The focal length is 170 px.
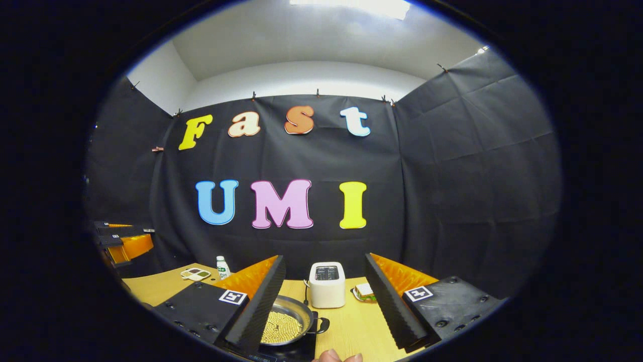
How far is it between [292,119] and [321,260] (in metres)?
1.057

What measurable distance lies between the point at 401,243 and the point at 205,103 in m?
2.178

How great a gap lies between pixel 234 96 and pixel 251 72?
0.455m

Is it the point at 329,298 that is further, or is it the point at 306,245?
the point at 306,245

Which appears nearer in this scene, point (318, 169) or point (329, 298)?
point (329, 298)

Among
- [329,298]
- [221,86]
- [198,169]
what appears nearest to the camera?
[329,298]

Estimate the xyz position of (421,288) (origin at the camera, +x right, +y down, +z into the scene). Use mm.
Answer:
(61, 72, 66)

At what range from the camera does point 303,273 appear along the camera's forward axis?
2.795 ft

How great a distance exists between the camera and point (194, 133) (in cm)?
90.5

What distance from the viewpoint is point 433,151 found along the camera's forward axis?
2.563 ft

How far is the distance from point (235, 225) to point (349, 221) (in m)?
0.705

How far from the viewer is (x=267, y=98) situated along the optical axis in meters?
1.046

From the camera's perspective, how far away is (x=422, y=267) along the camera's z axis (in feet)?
2.411

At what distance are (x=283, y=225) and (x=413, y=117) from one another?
1.199m

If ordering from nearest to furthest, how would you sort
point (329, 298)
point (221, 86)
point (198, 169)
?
point (329, 298) < point (198, 169) < point (221, 86)

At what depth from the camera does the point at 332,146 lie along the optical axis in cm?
99.9

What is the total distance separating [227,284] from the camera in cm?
7.9

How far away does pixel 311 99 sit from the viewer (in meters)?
1.075

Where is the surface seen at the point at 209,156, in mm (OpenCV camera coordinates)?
(-771, -227, 895)

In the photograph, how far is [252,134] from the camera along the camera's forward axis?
3.179 feet

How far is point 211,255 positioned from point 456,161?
1596mm

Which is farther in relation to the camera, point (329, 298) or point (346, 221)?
point (346, 221)

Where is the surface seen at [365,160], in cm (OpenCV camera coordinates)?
(28.4, -18.4, 100.3)
